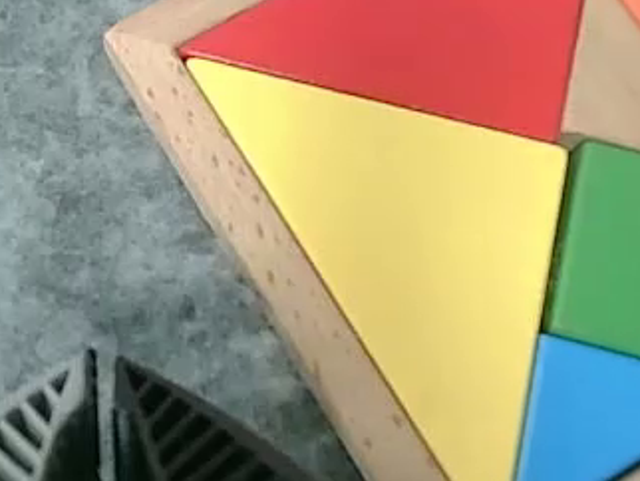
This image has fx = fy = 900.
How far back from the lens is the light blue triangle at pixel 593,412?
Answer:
I'd say 0.151 m.
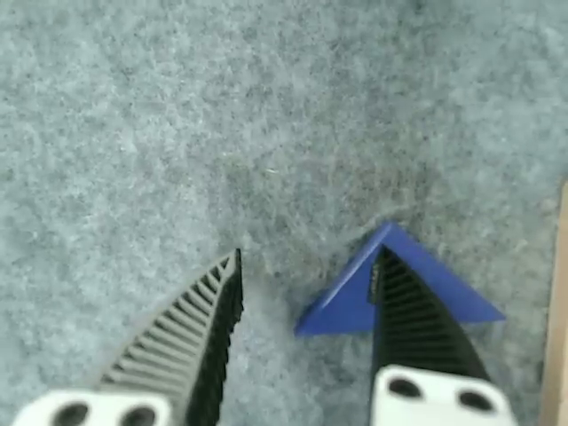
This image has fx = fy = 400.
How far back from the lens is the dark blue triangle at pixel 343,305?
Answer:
I'd say 0.129 m.
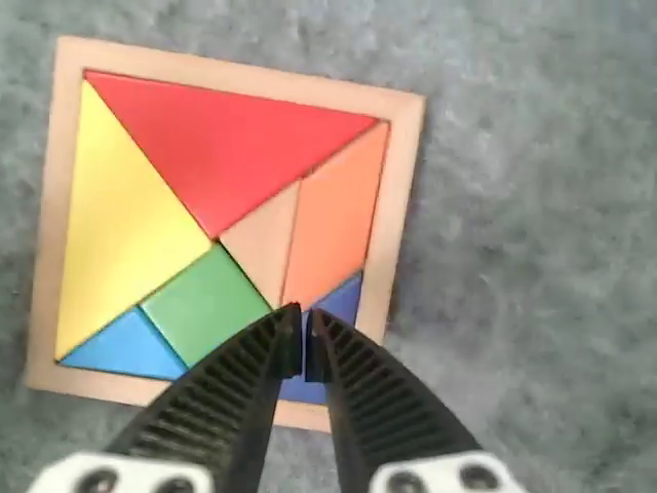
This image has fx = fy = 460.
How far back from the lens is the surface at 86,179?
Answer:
I'd say 0.155 m.
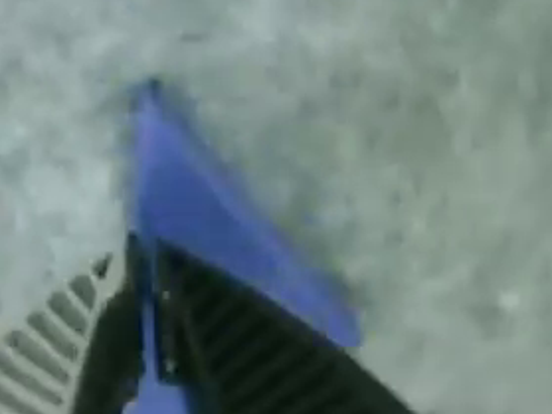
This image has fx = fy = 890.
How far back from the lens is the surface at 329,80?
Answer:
I'd say 0.118 m.
